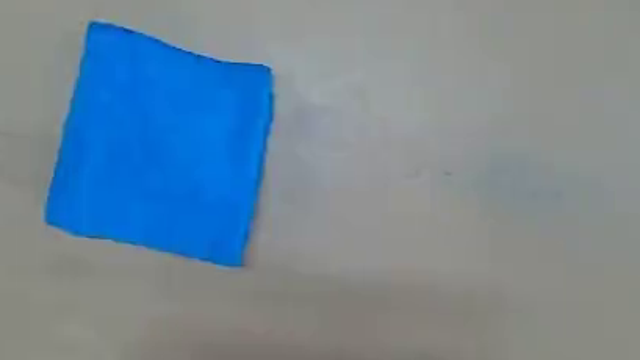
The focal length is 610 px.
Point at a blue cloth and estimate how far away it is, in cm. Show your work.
Location: (166, 124)
Opposite edges: (64, 123), (261, 168)
Size in the image = √((261 - 64)² + (168 - 123)²) = 202 px
Physical size ≈ 18.4 cm
Depth = focal length × physical size / size in the image = 610 × 18.4 / 202 = 55.6 cm
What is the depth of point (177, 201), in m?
0.55
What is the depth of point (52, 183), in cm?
56.3
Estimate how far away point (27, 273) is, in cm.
59.2
